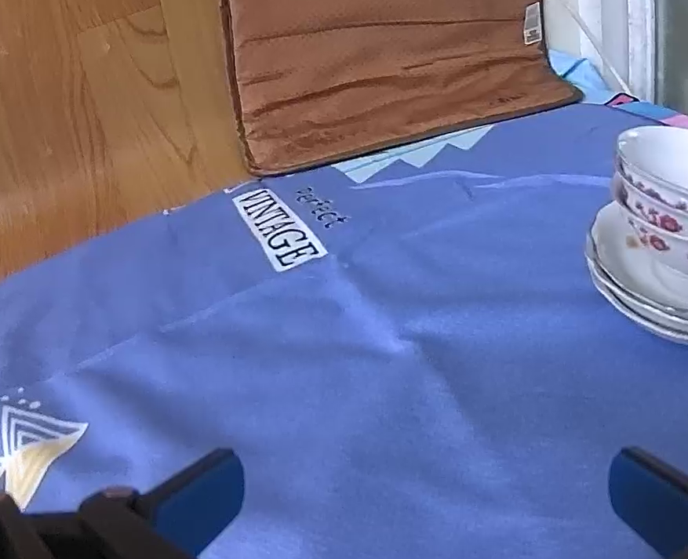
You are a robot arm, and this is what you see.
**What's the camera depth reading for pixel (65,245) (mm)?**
540mm.

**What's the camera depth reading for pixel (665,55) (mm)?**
624mm.

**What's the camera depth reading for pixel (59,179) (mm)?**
547mm.

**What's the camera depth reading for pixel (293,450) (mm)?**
239mm.

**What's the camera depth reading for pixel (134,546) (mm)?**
74mm.

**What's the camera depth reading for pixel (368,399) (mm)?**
254mm.

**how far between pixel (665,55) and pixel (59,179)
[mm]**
724mm.

